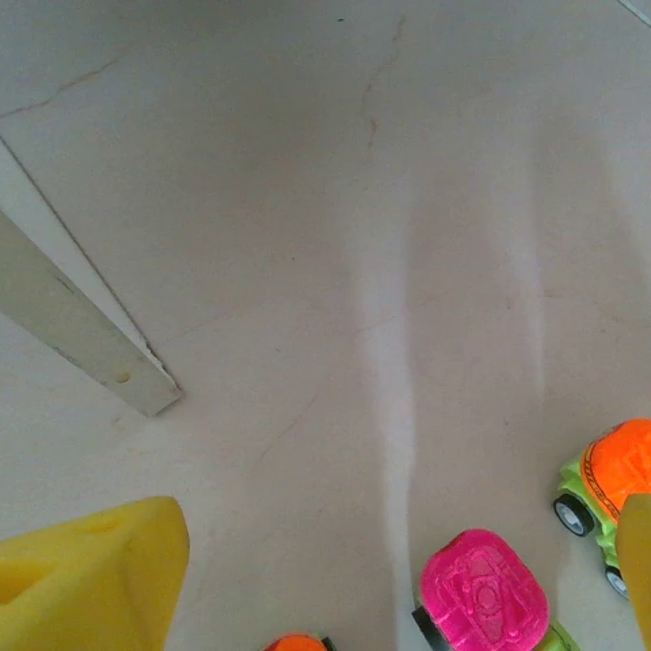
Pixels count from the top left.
Question: Would pushing the pink-topped car @ (487,604) away from the orange-topped car @ (638,457) send it rightward in this image?
Answer: No

Question: To move the orange-topped car @ (638,457) toward the frame edge it is already nearest, should the wrist yaw left or right?
Answer: Left

